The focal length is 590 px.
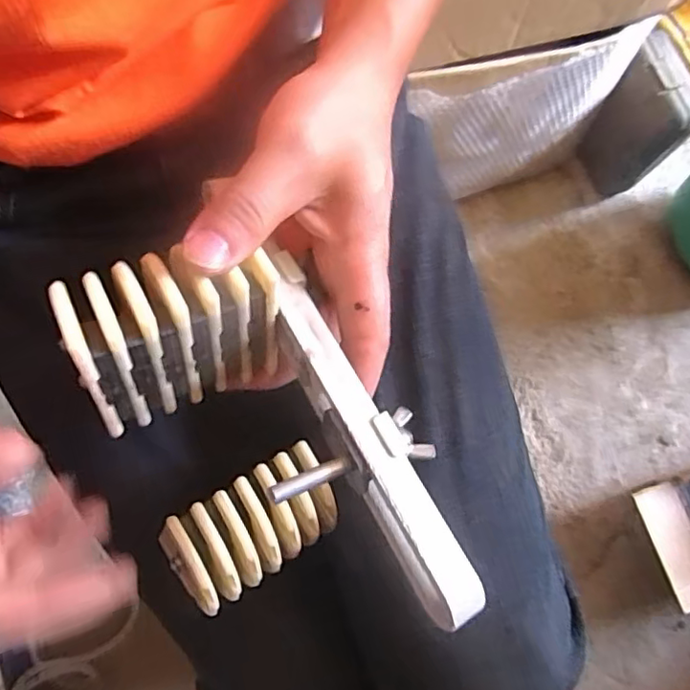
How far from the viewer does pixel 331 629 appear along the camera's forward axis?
330 mm

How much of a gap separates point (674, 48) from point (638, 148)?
151 millimetres

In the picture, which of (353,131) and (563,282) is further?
(563,282)

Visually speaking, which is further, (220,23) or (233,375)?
(220,23)

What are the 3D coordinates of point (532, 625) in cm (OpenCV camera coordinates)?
(8.5, 12.8, 26.4)

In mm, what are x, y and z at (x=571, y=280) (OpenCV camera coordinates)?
(391, -110, 1013)

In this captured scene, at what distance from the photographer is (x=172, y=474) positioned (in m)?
0.334

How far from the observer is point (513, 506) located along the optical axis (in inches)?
11.11

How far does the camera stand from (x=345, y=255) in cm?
24.2

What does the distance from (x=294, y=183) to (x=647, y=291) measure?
96.4 cm

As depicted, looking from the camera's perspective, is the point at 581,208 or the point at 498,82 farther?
the point at 581,208

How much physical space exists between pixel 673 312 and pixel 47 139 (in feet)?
3.335

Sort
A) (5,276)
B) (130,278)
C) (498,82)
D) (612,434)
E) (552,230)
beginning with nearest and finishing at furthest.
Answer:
(130,278)
(5,276)
(498,82)
(612,434)
(552,230)

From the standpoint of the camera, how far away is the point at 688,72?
0.911m

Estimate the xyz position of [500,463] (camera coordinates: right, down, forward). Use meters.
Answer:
(0.077, 0.059, 0.288)

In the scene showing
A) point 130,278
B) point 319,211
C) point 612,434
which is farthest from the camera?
point 612,434

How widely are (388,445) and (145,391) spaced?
3.93 inches

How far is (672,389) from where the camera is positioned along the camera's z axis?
0.952 meters

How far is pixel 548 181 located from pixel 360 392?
998 millimetres

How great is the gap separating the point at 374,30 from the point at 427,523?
20.8 centimetres

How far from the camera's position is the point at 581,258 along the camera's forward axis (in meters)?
1.019

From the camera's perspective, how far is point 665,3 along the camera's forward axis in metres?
0.744

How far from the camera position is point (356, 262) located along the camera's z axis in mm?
242
